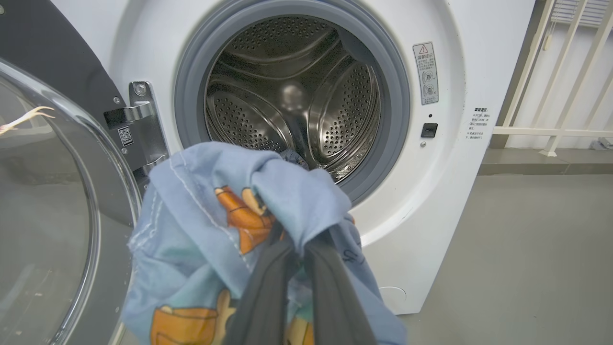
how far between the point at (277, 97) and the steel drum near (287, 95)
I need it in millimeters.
about 26 mm
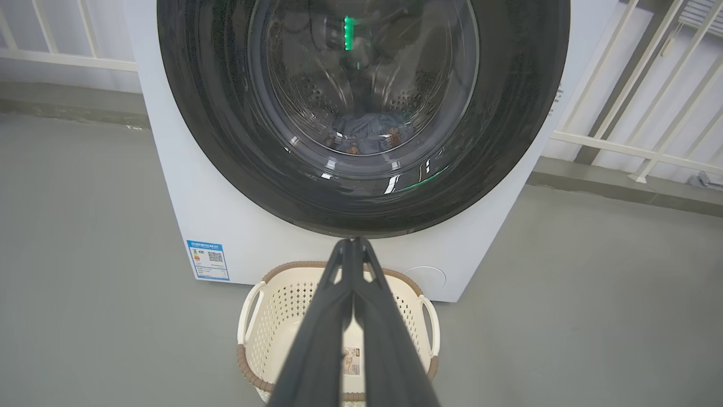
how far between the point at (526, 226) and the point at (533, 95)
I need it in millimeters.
about 751 mm
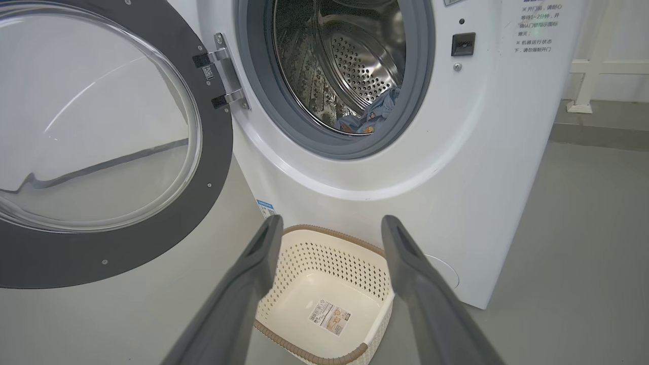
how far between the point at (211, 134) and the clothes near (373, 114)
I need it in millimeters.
about 324 mm
